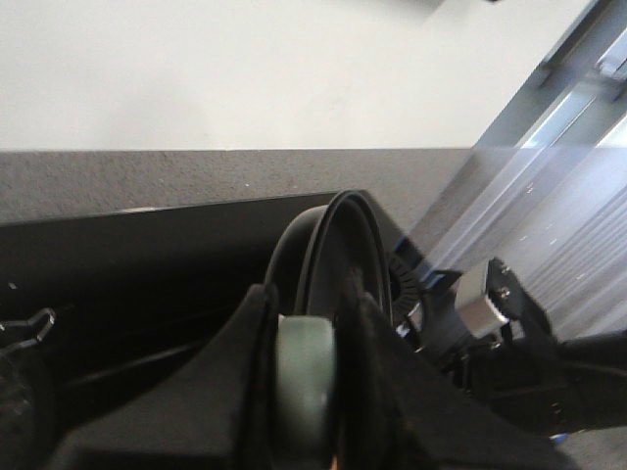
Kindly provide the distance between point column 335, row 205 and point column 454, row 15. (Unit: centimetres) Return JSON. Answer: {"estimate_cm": 60.8}
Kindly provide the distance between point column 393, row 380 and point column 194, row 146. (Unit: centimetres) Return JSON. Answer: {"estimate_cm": 59.5}
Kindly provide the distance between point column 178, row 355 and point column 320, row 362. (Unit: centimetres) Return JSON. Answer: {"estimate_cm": 34.8}
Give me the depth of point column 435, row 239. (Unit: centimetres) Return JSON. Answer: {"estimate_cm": 76.4}
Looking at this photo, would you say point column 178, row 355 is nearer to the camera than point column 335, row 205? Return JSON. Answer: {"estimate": false}
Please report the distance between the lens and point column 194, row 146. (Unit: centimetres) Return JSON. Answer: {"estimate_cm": 63.5}
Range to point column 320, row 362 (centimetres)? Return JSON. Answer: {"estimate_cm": 9.6}
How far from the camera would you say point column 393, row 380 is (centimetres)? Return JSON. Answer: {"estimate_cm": 7.7}
